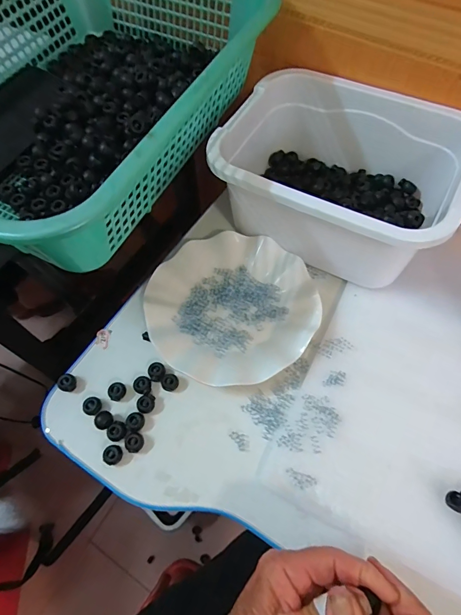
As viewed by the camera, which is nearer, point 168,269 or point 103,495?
point 168,269

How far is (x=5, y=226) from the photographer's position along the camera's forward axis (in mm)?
234

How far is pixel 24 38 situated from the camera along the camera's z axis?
1.420 ft

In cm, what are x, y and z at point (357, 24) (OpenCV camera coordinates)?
(13.5, -30.1, 39.5)

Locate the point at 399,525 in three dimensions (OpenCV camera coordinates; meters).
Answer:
(0.146, 0.189, 0.322)

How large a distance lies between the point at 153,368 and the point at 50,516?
2.715ft

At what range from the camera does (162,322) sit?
404mm

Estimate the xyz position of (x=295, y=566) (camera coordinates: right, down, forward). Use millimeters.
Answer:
(46, 182, 261)

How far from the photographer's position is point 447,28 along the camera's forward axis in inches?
14.34

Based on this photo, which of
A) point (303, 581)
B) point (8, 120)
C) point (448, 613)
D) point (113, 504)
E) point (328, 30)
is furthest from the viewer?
point (113, 504)

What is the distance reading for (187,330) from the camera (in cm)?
40.6

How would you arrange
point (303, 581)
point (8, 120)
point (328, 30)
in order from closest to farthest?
point (303, 581), point (328, 30), point (8, 120)

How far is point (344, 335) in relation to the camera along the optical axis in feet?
1.325

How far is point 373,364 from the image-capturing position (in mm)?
388

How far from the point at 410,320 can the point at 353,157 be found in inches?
8.76

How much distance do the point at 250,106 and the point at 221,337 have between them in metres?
0.258

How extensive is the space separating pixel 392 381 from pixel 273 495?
0.164 metres

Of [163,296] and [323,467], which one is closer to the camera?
[323,467]

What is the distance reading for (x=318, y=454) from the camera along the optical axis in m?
0.347

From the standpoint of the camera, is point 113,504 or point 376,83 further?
point 113,504

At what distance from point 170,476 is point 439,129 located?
17.89 inches

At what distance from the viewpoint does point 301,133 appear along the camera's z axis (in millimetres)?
489

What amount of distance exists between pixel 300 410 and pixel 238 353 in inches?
3.36
